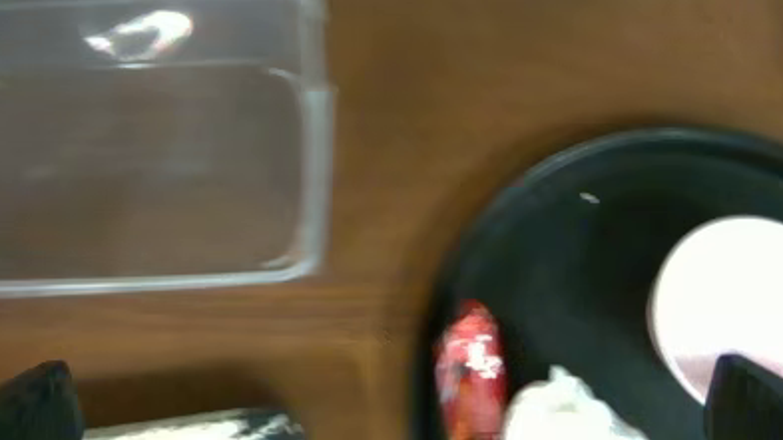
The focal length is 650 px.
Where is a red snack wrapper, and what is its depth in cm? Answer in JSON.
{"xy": [469, 355], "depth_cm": 38.8}
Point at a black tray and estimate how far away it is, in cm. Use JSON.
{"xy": [558, 255], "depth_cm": 43.6}
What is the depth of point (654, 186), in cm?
44.7
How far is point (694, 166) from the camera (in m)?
0.451
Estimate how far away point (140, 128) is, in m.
0.471
